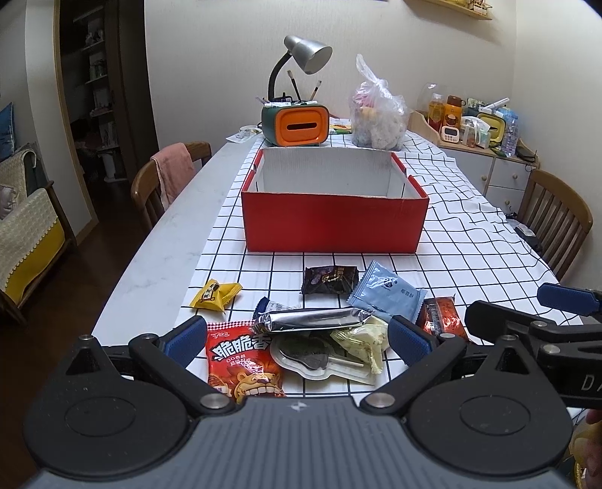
The estimated depth of pixel <179, 149> from the camera is 34 inches.
The distance from the camera to pixel <467, 195> comes out to 24 inches.
From the viewpoint of this photo, pixel <174, 231> is 20 inches away.
The depth at pixel <130, 236> is 72 inches.
Straight-line distance, pixel <467, 195> to pixel <174, 231>: 27 inches.
Between pixel <197, 267> and pixel <324, 322>, the lens is nearest to pixel <324, 322>.
